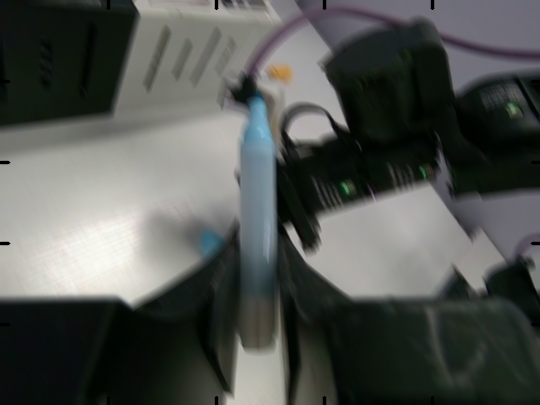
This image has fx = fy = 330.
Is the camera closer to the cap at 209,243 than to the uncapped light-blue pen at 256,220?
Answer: No.
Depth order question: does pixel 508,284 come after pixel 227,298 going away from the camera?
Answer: Yes.
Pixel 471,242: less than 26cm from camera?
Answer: No.
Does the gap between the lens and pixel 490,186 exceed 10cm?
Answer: Yes.
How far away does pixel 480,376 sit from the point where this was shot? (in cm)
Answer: Approx. 3.0cm.
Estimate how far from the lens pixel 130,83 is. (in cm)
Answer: Approx. 32.5cm.
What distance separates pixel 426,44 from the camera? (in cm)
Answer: Approx. 18.7cm.
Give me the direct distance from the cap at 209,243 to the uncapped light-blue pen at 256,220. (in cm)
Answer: Approx. 22.5cm.
